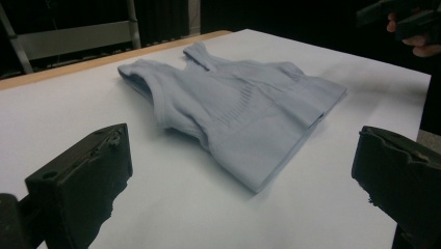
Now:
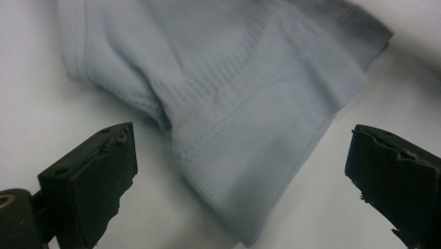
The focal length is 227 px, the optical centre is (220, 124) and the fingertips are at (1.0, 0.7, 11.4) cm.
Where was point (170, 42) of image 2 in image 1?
[202, 104]
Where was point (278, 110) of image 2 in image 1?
[267, 130]
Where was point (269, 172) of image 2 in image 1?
[265, 159]
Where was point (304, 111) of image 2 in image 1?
[285, 131]
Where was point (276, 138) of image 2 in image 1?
[268, 143]
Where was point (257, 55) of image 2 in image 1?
[250, 106]
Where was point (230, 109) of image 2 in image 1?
[237, 129]
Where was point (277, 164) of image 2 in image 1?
[270, 156]
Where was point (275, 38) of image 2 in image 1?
[258, 97]
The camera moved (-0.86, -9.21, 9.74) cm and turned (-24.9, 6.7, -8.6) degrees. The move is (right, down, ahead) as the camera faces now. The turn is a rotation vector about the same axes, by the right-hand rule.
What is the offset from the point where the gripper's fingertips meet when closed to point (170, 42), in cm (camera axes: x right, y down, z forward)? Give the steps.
Match in image 1: (202, 104)
Lens distortion: small
Corrected for the turn = (202, 104) rotated by (24.9, -6.7, 8.6) degrees = (182, -13)
Parallax in y = -13 - 42 = -55 px
Pixels from centre = -13 - 124 = -137 px
Depth = (focal length * move down - pixels from centre * move ahead) / parallax = (227 * (-9.21) - (-137) * 9.74) / (-55) = (-2090.67 - (-1334.38)) / (-55) = -756.29 / (-55) = 13.8 cm
Right of the camera = (x - centre x) * depth / focal length = (170 - 220) * 13.8 / 227 = -3.0 cm
Down from the camera = (y - centre y) * depth / focal length = (42 - 124) * 13.8 / 227 = -5.0 cm
Offset = (right, down, depth) - fingertips = (-3.0, -5.0, 13.8) - (1.0, 0.7, 11.4) = (-4.0, -5.7, 2.4) cm
Is that point where the fingertips would close? no
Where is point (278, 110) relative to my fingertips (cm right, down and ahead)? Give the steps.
Match in image 1: (267, 130)
Lens distortion: small
Corrected for the turn = (267, 130) rotated by (24.9, -6.7, 8.6) degrees = (249, 33)
Parallax in y = 33 - 110 = -77 px
Pixels from centre = 33 - 124 = -91 px
Depth = (focal length * move down - pixels from centre * move ahead) / parallax = (227 * (-9.21) - (-91) * 9.74) / (-77) = (-2090.67 - (-886.34)) / (-77) = -1204.33 / (-77) = 15.6 cm
Right of the camera = (x - centre x) * depth / focal length = (278 - 220) * 15.6 / 227 = 4.0 cm
Down from the camera = (y - centre y) * depth / focal length = (110 - 124) * 15.6 / 227 = -1.0 cm
Offset = (right, down, depth) - fingertips = (4.0, -1.0, 15.6) - (1.0, 0.7, 11.4) = (3.0, -1.7, 4.2) cm
Is that point where the fingertips would close? no
